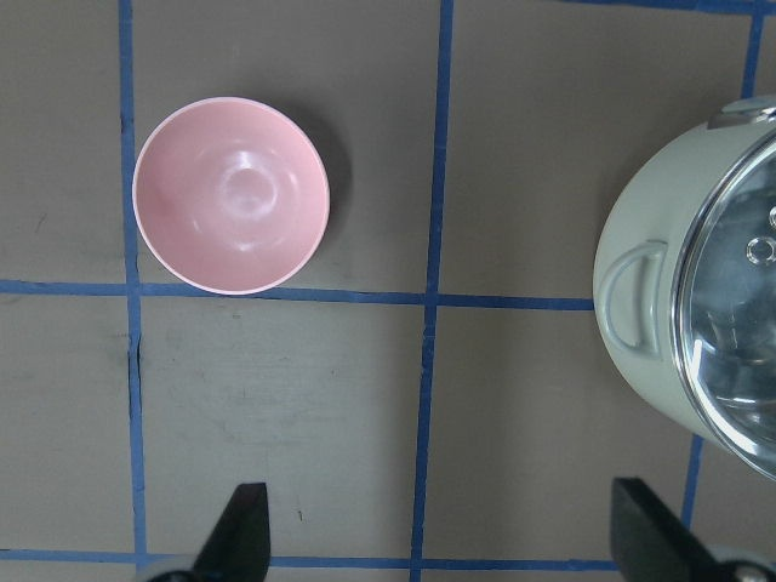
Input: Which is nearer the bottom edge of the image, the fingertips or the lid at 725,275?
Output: the fingertips
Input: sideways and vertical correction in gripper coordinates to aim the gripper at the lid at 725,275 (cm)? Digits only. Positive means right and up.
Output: (24, 4)
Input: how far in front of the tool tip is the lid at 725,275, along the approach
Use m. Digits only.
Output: 0.27
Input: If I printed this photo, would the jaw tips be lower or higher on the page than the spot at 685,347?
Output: lower
